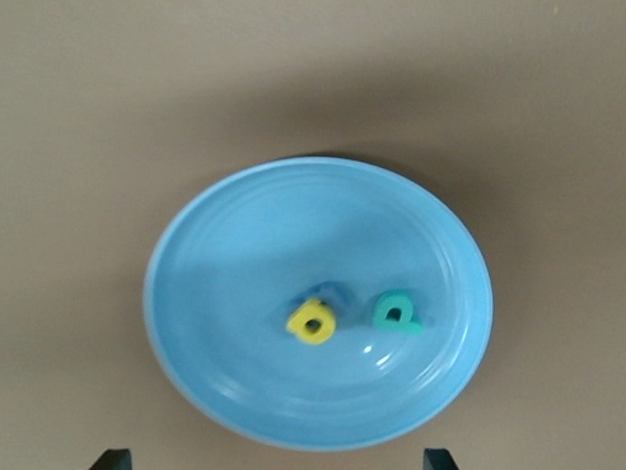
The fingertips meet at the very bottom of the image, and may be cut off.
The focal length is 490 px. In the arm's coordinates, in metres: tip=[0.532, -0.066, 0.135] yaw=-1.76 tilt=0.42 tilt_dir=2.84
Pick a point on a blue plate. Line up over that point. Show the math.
Blue plate: at (290, 228)
Where the gripper would land: (303, 261)
Gap right in the image ≈ -0.007 m
Gap up in the image ≈ 0.021 m
Image right, in the arm's axes = (cos(yaw), sin(yaw)) = (cos(-1.76), sin(-1.76)) = (-0.188, -0.982)
Image up, in the arm's axes = (-sin(yaw), cos(yaw)) = (0.982, -0.188)
Move = gap right · image right + gap up · image up = -0.007 · (-0.188, -0.982) + 0.021 · (0.982, -0.188) = (0.022, 0.003) m
New position = tip + move = (0.532, -0.066) + (0.022, 0.003) = (0.554, -0.063) m
Length of the move = √(0.022² + 0.003²) = 0.022 m
Lined up before the move (within 0.02 m)? 0.022 ≥ 0.02, so no
